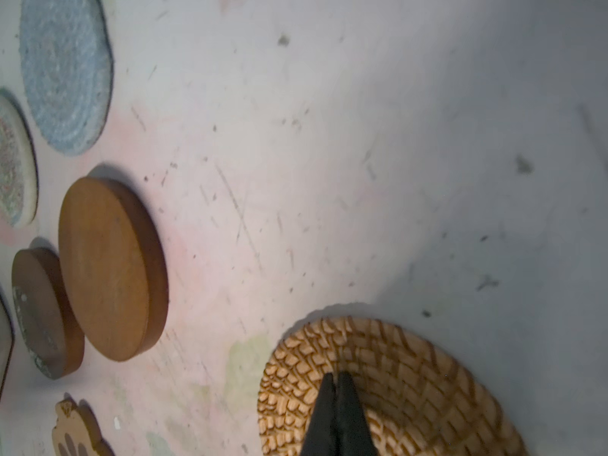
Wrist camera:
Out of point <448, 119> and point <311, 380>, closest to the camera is point <448, 119>.
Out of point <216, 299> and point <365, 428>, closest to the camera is point <365, 428>.
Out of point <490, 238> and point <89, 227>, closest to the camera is point <490, 238>.
